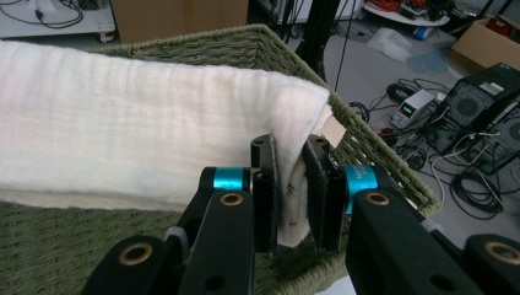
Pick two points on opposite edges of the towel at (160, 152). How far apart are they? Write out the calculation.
Actual size ≈ 8.1 cm
Edge pixels: (152, 209), (175, 64)
Size in pixels = √((175 - 152)² + (209 - 64)²) = 147 px
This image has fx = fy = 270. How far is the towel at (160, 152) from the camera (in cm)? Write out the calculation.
Distance = focal length × actual size / size in pixels = 270 × 8.1 / 147 = 14.9 cm
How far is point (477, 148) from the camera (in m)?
1.26
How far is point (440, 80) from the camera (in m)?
1.86
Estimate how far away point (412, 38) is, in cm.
224.1
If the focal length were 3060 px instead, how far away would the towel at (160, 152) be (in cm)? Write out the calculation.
Distance = focal length × actual size / size in pixels = 3060 × 8.1 / 147 = 168.6 cm
